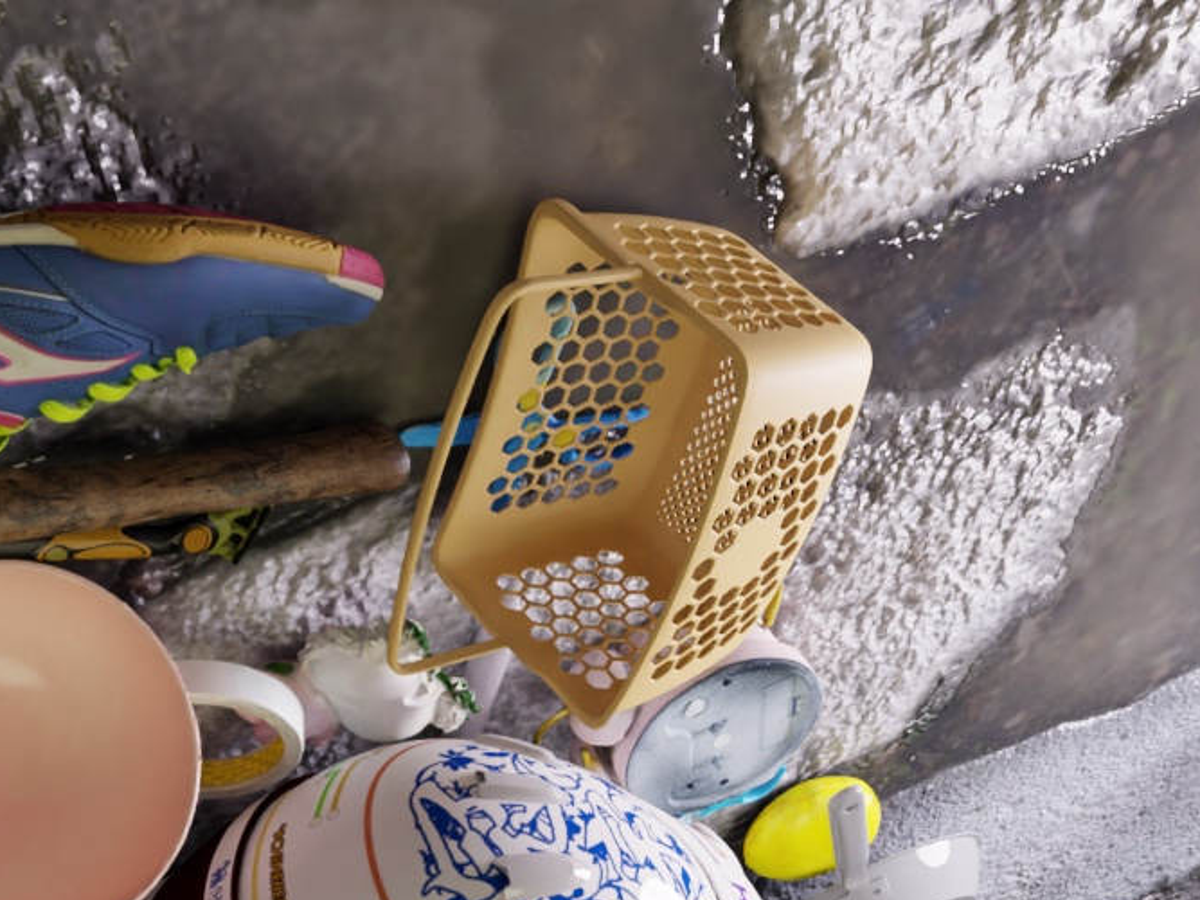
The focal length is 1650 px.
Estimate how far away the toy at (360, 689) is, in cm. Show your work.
Edges: (268, 666), (477, 706)
Physical size across the view ~ 10.0 cm
Size in the image = sqrt((477 - 268)**2 + (706 - 666)**2) = 213 px
Depth = focal length * physical size / size in the image = 1650 * 10.0 / 213 = 77.5 cm
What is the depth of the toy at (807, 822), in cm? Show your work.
Edges: (751, 872), (870, 786)
Physical size across the view ~ 9.4 cm
Size in the image = sqrt((870 - 751)**2 + (872 - 786)**2) = 147 px
Depth = focal length * physical size / size in the image = 1650 * 9.4 / 147 = 105.5 cm
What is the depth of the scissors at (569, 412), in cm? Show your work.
Edges: (618, 285), (549, 504)
Physical size across the view ~ 10.0 cm
Size in the image = sqrt((618 - 549)**2 + (504 - 285)**2) = 230 px
Depth = focal length * physical size / size in the image = 1650 * 10.0 / 230 = 71.7 cm
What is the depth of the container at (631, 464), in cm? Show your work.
Edges: (751, 243), (581, 724)
Physical size across the view ~ 20.3 cm
Size in the image = sqrt((751 - 581)**2 + (724 - 243)**2) = 510 px
Depth = focal length * physical size / size in the image = 1650 * 20.3 / 510 = 65.7 cm
